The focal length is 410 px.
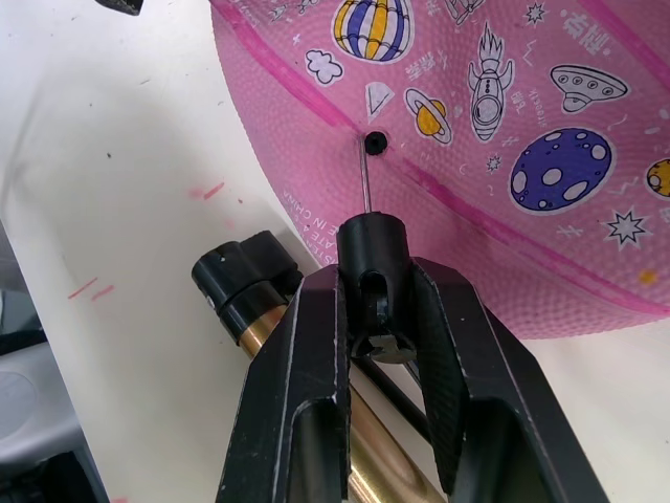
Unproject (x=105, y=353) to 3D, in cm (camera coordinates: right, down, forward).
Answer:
(-12.9, 5.8, 22.4)

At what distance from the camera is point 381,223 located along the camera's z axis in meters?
0.095

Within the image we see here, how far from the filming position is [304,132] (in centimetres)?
12.7

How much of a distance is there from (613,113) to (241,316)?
0.509 ft

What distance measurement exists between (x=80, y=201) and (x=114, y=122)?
0.186 ft

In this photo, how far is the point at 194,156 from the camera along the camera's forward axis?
243mm

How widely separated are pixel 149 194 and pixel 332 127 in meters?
0.165

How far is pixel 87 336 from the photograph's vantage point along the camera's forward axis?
230 mm

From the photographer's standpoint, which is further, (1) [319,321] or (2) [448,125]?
(2) [448,125]

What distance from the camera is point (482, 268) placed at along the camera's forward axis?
0.373 ft

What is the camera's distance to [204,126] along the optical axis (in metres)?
0.247

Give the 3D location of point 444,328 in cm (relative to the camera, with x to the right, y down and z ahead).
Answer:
(1.8, 1.3, 6.9)

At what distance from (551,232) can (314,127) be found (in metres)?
0.073

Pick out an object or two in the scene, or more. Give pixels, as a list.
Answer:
- needle (364,177)

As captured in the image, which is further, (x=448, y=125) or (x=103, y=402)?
(x=103, y=402)

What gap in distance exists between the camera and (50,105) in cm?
28.2

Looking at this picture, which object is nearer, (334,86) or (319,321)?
(319,321)

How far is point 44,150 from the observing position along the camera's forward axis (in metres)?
0.274
